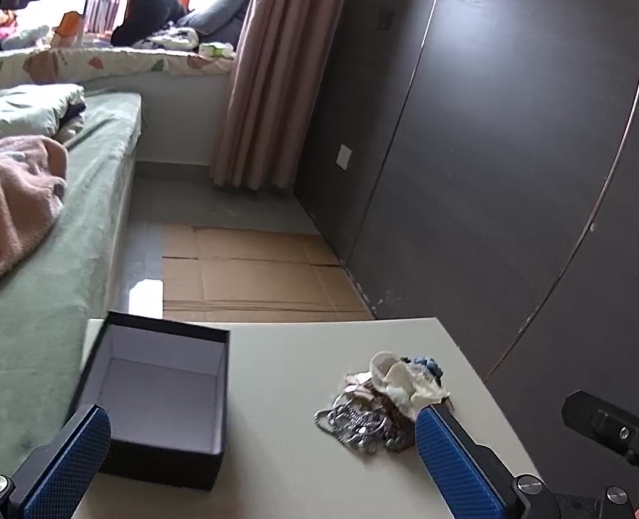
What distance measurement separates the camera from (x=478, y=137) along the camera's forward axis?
85.1 cm

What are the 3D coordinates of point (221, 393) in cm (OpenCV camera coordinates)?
(-6.7, 9.4, 23.8)

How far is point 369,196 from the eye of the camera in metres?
1.31

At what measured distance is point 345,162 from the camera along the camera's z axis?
1.46 meters

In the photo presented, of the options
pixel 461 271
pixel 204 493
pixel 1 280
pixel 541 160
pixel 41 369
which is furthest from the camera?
pixel 461 271

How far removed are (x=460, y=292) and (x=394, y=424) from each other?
2.157ft

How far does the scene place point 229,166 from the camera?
1.62 m

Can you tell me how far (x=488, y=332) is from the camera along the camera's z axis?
31.37 inches

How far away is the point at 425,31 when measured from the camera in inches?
39.40

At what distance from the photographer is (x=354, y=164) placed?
139.3cm

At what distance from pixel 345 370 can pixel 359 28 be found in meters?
1.51

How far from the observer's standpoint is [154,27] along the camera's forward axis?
148.5cm

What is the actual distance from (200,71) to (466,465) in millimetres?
1733

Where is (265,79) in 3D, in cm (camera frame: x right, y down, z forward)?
(-20.8, -79.1, 145.8)

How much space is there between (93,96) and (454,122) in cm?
130.7

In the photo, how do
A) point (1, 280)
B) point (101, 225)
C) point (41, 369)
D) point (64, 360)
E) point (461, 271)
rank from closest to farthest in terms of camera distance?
point (41, 369), point (64, 360), point (1, 280), point (101, 225), point (461, 271)

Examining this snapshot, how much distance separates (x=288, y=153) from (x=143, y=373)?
156.7 centimetres

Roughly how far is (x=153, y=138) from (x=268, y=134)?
54.3 centimetres

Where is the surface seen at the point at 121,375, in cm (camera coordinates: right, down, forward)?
(-16.7, 9.7, 26.7)

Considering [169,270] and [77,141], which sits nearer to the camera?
[77,141]

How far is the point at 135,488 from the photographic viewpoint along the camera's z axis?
0.19m

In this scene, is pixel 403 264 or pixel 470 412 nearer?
pixel 470 412

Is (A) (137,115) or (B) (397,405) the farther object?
(A) (137,115)
